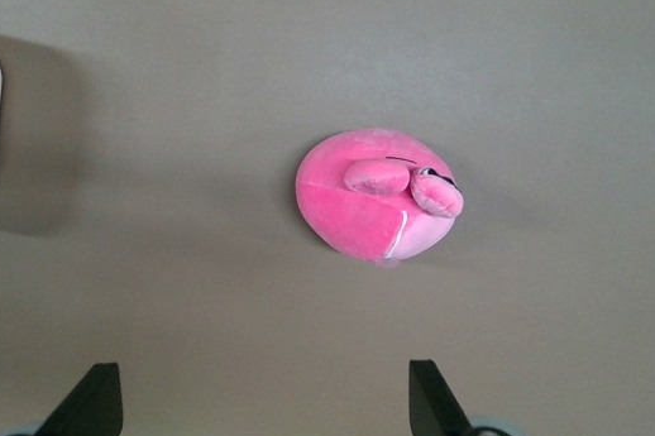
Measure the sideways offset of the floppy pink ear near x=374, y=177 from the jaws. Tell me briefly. Something like 85 mm to the right.
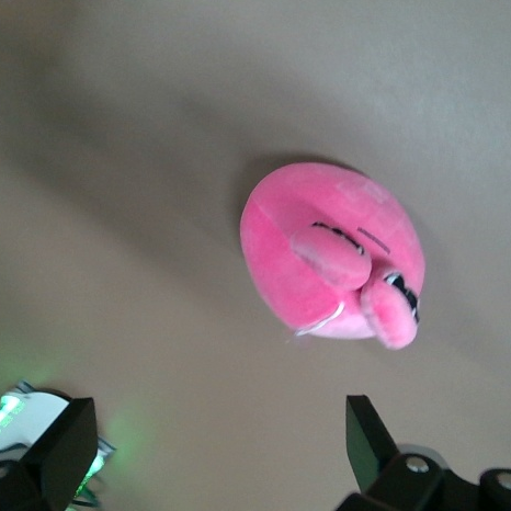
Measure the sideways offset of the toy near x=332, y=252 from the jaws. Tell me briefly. Something like 68 mm to the right.
